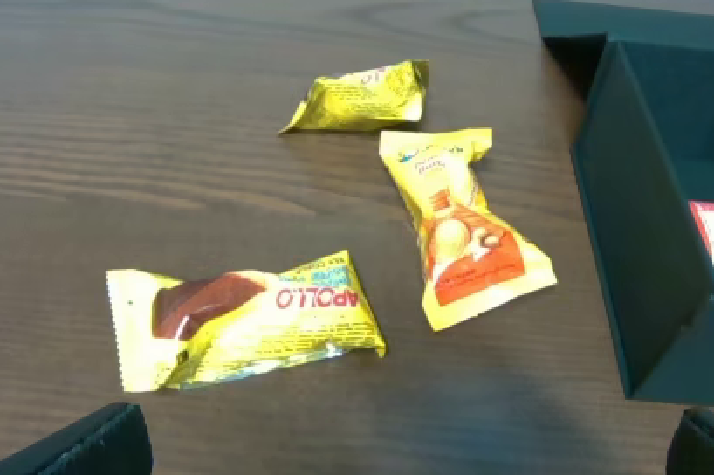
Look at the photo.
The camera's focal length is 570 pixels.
The yellow snack packet @ (484,266) lies roughly 18 centimeters from the fingertips.
